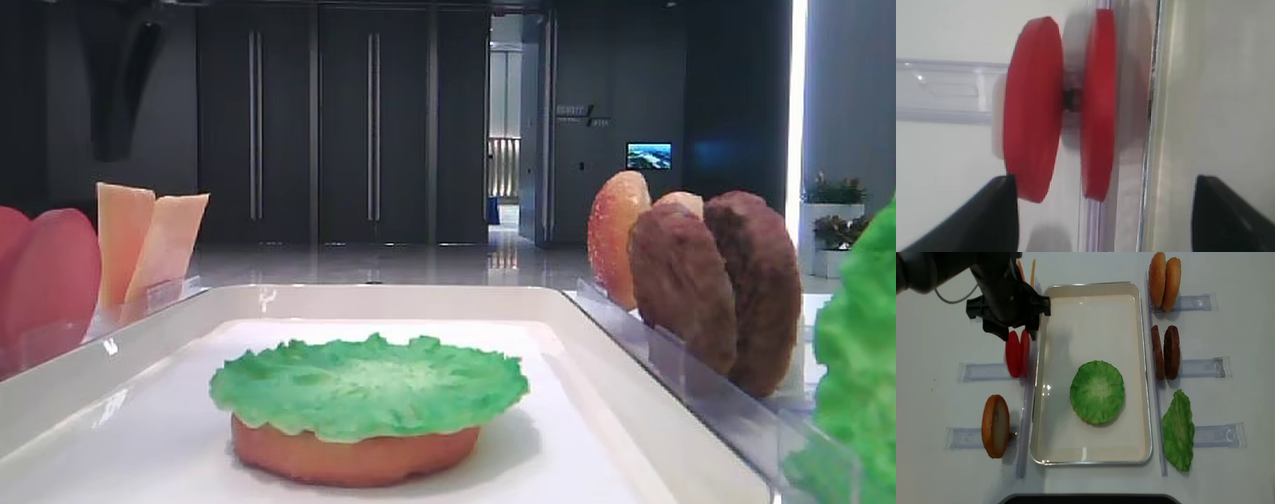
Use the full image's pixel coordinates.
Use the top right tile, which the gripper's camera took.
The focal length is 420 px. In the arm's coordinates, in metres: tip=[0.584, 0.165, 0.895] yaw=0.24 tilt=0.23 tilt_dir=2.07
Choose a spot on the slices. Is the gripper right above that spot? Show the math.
Slices: at (1034, 115)
Going straight down, the gripper lands at: (1109, 158)
Gap right in the picture ≈ -0.028 m
Gap up in the picture ≈ 0.016 m
Picture right, in the arm's axes = (cos(yaw), sin(yaw)) = (cos(0.24), sin(0.24)) = (0.971, 0.238)
Picture up, in the arm's axes = (-sin(yaw), cos(yaw)) = (-0.238, 0.971)
Move = gap right · picture right + gap up · picture up = -0.028 · (0.971, 0.238) + 0.016 · (-0.238, 0.971) = (-0.031, 0.009) m
Target = tip + move = (0.584, 0.165) + (-0.031, 0.009) = (0.553, 0.174) m
Length of the move = √((-0.031)² + 0.009²) = 0.032 m
Lined up (within 0.02 m)? 0.032 ≥ 0.02, so no
